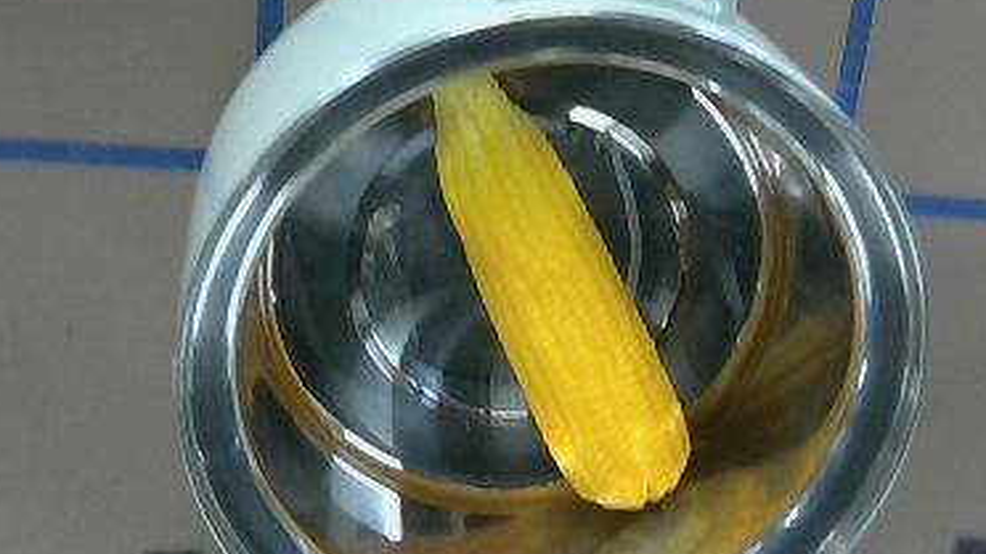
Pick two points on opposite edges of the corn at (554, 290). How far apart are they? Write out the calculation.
Real span ≈ 4.9 cm
Edges: (491, 319), (616, 263)
Span in pixels = √((616 - 491)² + (319 - 263)²) = 137 px
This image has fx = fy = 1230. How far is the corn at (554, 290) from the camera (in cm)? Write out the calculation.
Distance from the camera = focal length × real span / span in pixels = 1230 × 4.9 / 137 = 44.0 cm
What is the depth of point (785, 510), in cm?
42.0
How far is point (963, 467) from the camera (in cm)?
56.5
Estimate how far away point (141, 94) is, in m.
0.473
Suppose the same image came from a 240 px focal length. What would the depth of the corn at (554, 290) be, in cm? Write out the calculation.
Distance from the camera = focal length × real span / span in pixels = 240 × 4.9 / 137 = 8.6 cm
